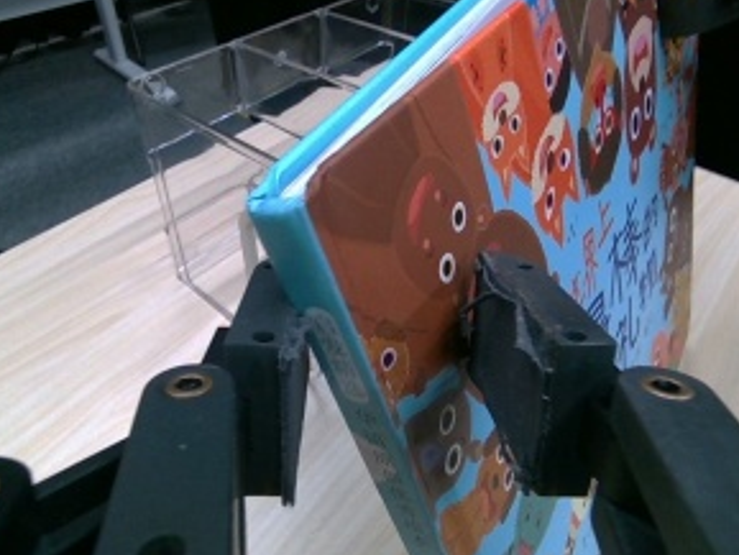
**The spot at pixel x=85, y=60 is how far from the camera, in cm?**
about 198.5 cm

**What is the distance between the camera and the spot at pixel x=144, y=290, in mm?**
about 374 mm

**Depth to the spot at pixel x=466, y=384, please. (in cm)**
about 12.3 cm

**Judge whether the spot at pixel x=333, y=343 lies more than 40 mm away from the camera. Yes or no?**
yes

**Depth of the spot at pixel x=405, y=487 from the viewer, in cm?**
about 12.1 cm

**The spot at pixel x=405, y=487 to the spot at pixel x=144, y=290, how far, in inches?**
about 11.9 in

